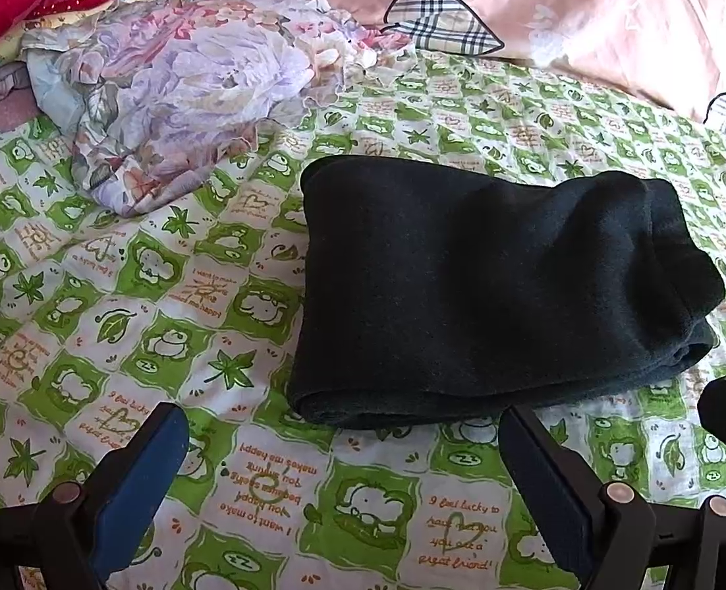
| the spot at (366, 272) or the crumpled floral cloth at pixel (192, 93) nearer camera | the spot at (366, 272) |
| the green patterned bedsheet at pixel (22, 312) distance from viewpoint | 195 mm |
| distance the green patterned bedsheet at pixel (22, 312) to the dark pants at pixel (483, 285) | 275 mm |
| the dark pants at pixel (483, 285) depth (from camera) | 176 mm |
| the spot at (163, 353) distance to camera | 190 mm |
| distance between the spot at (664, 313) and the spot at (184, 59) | 406 mm |
